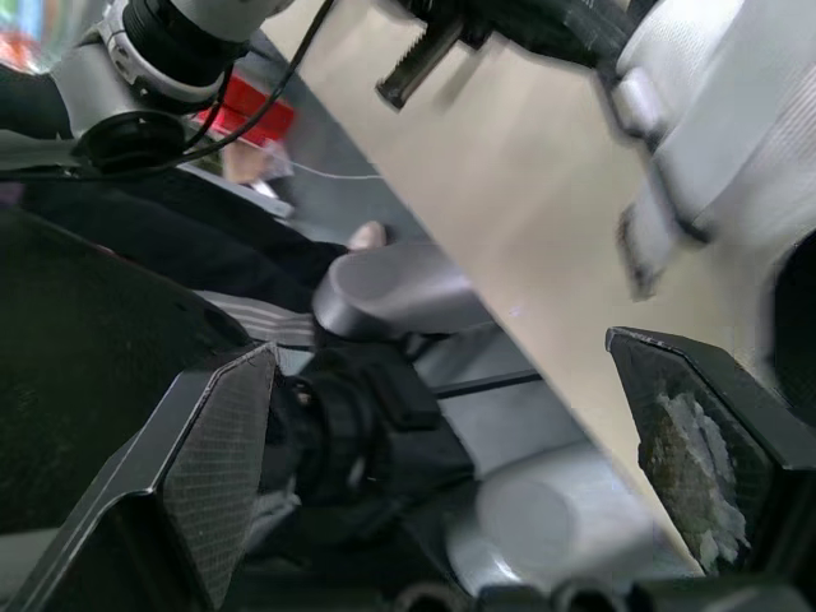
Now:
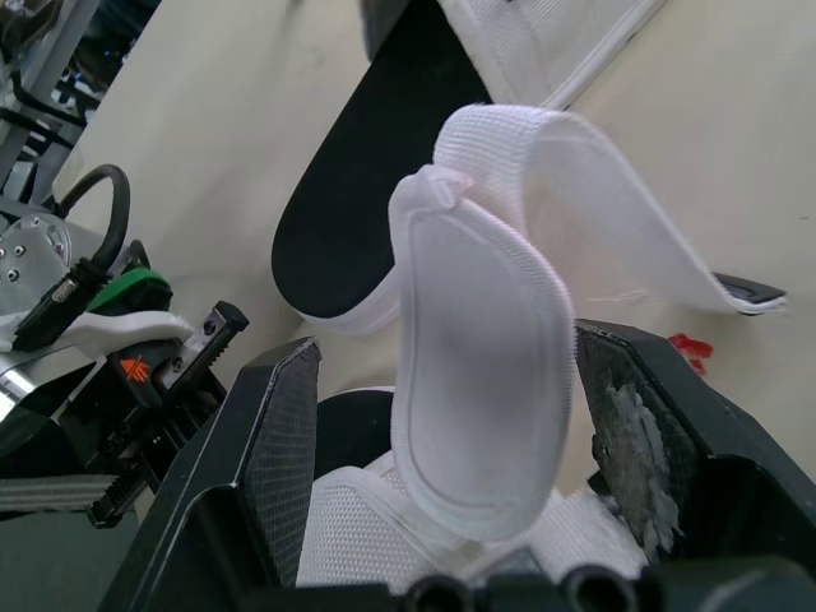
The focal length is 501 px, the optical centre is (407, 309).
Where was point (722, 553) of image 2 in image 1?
on the gripper
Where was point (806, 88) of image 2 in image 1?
out of view
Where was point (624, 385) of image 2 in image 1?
on the gripper
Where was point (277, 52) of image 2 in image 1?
out of view
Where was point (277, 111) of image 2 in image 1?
out of view
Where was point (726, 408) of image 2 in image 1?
on the gripper
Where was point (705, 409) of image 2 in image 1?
on the gripper
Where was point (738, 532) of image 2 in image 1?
on the gripper
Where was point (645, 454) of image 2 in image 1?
on the gripper
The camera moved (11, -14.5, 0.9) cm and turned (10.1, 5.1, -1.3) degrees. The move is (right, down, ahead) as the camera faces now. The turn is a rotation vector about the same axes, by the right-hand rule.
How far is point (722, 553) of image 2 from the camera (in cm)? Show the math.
Same point in image 1: it moves with the camera, so can't triangulate
Depth by eye ≈ 6.3 cm
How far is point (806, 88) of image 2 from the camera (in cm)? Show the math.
Same point in image 1: out of view, so can't triangulate
Depth by eye ≈ 15.3 cm
